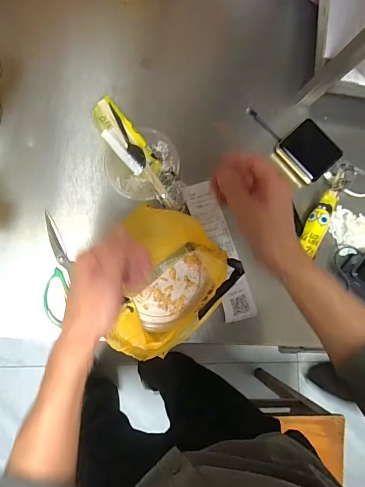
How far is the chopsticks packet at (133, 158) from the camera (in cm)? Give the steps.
Opposite edges: (95, 105), (173, 204)
Real size ~ 19.4 cm
Size in the image = sqrt((173 - 95)**2 + (204 - 105)**2) = 126 px
Focal length ~ 350 px
Depth = focal length * real size / size in the image = 350 * 19.4 / 126 = 53.9 cm
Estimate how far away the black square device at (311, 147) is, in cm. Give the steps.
Opposite edges: (289, 132), (327, 171)
Real size ~ 9.2 cm
Size in the image = sqrt((327 - 289)**2 + (171 - 132)**2) = 54 px
Depth = focal length * real size / size in the image = 350 * 9.2 / 54 = 59.6 cm
